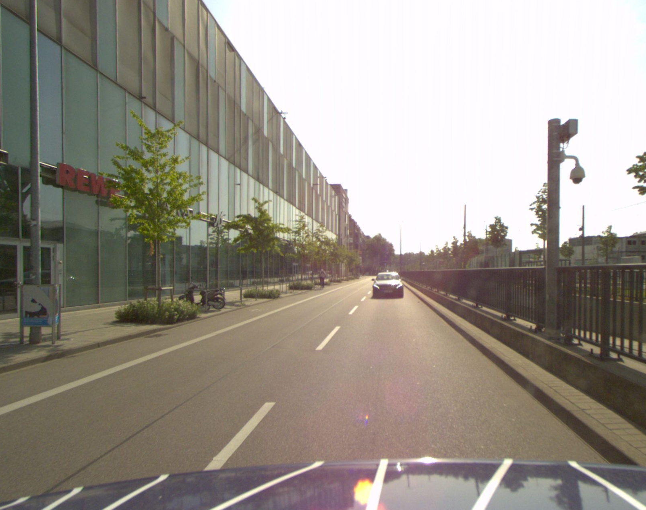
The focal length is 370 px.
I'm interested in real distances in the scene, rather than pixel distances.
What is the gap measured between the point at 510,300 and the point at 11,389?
330 inches

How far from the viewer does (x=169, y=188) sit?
13.3 m

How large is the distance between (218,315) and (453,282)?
915cm

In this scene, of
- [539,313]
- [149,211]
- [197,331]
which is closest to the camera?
[539,313]

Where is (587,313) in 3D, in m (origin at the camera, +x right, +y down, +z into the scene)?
(3.01, 0.66, 3.69)

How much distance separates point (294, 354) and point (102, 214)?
1201 cm

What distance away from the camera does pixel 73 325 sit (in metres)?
12.4

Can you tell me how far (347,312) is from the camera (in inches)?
581

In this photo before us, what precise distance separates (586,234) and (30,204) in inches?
2010

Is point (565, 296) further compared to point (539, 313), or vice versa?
point (539, 313)

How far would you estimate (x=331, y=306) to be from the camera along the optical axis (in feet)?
56.4

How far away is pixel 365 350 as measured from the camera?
7545 mm

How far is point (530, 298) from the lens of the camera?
17.5ft

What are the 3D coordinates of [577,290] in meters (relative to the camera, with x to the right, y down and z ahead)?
(3.06, 0.42, 3.92)

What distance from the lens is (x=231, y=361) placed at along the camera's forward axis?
24.3 ft

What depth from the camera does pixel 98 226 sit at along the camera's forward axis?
1596cm

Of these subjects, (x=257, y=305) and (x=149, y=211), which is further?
(x=257, y=305)

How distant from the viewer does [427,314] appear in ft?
41.8

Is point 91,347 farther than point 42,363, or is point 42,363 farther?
point 91,347

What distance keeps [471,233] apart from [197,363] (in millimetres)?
37954

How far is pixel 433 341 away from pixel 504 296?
6.50 feet

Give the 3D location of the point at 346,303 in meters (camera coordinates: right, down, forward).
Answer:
(1.36, 2.50, 18.78)

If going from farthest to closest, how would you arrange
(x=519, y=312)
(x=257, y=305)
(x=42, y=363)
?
1. (x=257, y=305)
2. (x=42, y=363)
3. (x=519, y=312)
